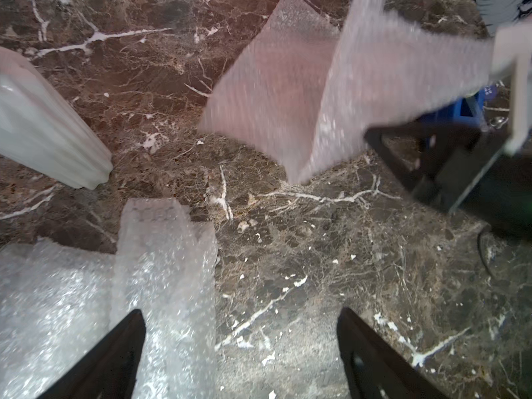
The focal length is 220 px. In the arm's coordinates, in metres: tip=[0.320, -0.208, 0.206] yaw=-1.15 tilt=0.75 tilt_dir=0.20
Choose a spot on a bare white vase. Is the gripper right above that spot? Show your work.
Bare white vase: at (19, 117)
Going straight down, the gripper lands at: (212, 282)
Gap right in the image ≈ -0.133 m
Gap up in the image ≈ 0.105 m
Image right, in the arm's axes = (cos(yaw), sin(yaw)) = (cos(-1.15), sin(-1.15)) = (0.408, -0.913)
Image up, in the arm's axes = (-sin(yaw), cos(yaw)) = (0.913, 0.408)
Move = gap right × image right + gap up × image up = -0.133 × (0.408, -0.913) + 0.105 × (0.913, 0.408) = (0.042, 0.164) m
Goal = tip + move = (0.320, -0.208) + (0.042, 0.164) = (0.362, -0.044) m
Distance to move = √(0.042² + 0.164²) = 0.169 m
Lined up (within 0.02 m)? 0.169 ≥ 0.02, so no
